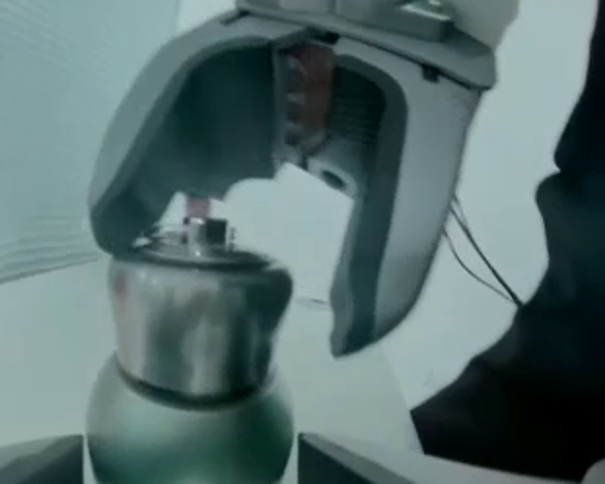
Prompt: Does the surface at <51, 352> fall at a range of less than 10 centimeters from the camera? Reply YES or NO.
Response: NO

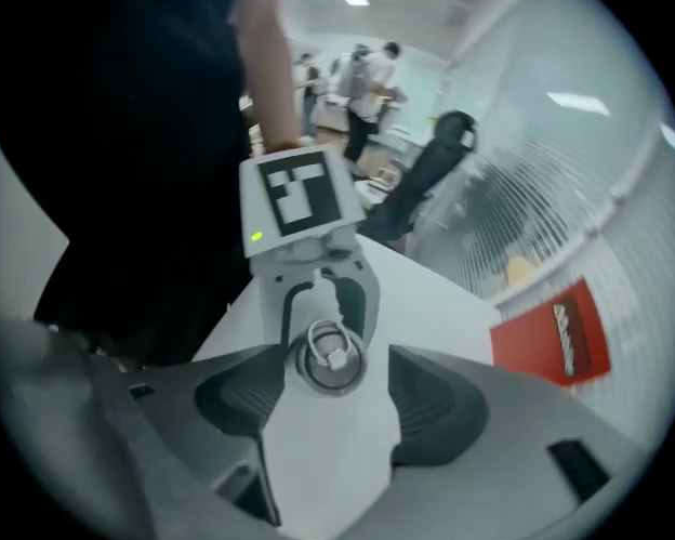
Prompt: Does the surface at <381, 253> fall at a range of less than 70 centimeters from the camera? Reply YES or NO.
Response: YES

